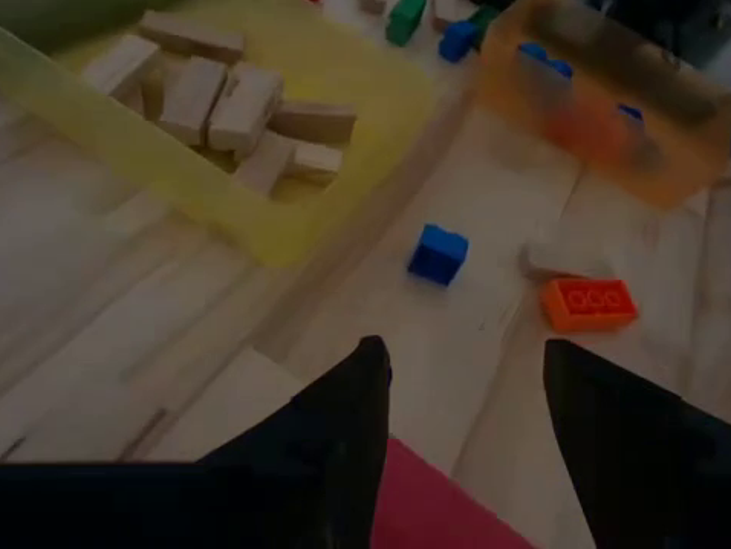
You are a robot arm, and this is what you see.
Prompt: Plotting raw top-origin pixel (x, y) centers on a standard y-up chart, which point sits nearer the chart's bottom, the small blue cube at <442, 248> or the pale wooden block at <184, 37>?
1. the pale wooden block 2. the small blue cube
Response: 1. the pale wooden block

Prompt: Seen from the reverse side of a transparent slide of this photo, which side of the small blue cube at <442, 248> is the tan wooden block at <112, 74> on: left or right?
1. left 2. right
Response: 2. right

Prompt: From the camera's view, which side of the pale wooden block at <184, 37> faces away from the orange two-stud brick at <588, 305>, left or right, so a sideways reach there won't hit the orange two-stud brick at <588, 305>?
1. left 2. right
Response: 1. left

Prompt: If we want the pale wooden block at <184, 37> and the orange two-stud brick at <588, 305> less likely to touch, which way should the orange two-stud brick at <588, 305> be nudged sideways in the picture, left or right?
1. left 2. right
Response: 2. right

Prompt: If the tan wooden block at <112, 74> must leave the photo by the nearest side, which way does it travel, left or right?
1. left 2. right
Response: 1. left

